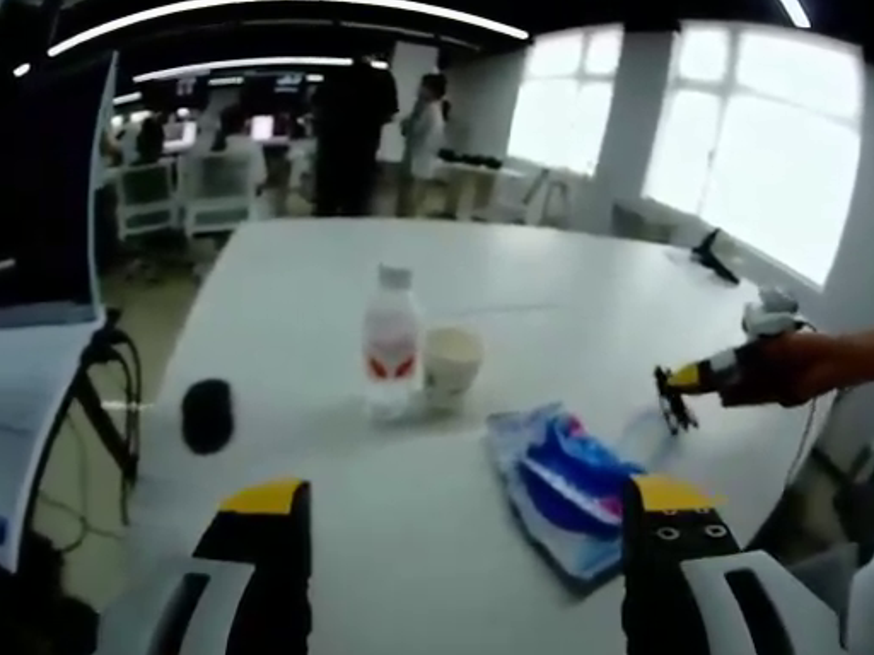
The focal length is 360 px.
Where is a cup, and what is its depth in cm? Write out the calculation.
Location: (453, 348)
Opposite edges: (453, 328), (453, 410)
Size in the image = 410 - 328 = 82 px
True size ≈ 9.4 cm
Distance from the camera = focal length * true size / size in the image = 360 * 9.4 / 82 = 41.3 cm
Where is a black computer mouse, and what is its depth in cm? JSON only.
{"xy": [207, 403], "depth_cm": 31.1}
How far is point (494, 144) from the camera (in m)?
4.72
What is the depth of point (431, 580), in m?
0.24
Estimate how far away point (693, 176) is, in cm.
224.3
